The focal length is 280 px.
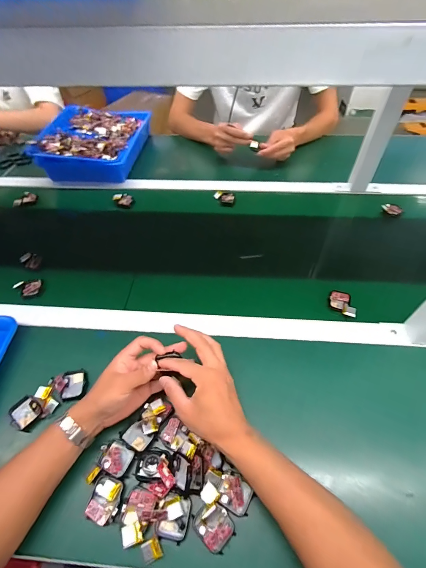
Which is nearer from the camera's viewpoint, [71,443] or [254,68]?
[254,68]

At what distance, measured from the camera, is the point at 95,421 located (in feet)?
1.212

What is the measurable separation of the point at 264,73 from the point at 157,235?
3.273 ft

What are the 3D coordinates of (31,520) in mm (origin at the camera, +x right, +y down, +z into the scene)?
(-211, 274, 328)

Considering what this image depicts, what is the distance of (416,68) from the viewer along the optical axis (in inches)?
8.74

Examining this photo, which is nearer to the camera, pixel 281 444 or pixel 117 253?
pixel 281 444

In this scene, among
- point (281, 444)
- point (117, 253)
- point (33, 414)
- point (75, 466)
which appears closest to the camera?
point (75, 466)

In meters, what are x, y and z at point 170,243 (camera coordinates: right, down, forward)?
(-0.185, -0.174, 1.224)

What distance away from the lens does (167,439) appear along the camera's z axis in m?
0.389

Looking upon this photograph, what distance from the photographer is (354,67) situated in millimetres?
216

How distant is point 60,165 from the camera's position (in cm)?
74.6

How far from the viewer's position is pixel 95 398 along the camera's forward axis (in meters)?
0.366

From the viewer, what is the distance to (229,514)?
1.130 ft

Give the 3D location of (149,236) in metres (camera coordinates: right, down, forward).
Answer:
(-0.261, -0.198, 1.170)

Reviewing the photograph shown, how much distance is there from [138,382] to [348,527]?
0.905 feet

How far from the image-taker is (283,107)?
922mm

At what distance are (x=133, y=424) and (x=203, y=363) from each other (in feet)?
0.458

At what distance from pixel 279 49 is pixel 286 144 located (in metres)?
0.603

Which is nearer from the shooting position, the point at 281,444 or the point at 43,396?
the point at 43,396

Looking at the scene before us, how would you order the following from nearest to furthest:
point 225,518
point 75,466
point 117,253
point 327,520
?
point 327,520, point 225,518, point 75,466, point 117,253

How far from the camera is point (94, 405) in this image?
0.363 m

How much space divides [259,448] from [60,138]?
873mm

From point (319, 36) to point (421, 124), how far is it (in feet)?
8.006
